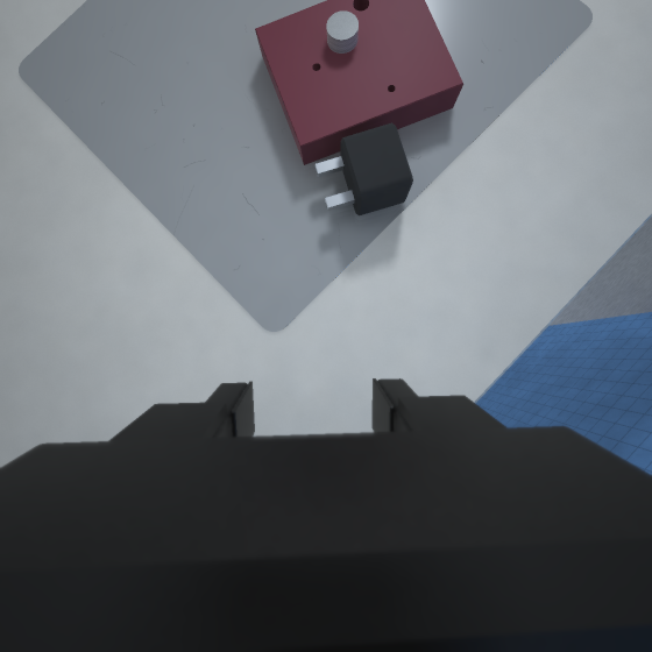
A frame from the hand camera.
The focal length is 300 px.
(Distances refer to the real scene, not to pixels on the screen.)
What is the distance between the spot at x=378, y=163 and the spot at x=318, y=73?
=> about 72 mm
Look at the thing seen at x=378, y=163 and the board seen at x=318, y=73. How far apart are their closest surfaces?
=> about 8 mm
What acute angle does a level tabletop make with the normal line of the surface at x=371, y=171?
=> about 90 deg
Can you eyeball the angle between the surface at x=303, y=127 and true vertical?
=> about 90 deg
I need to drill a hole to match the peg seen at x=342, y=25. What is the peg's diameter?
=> about 19 mm
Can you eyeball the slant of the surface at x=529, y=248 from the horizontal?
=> about 0 deg
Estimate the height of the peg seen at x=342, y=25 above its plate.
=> about 8 mm
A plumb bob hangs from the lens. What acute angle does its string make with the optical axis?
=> about 6 deg
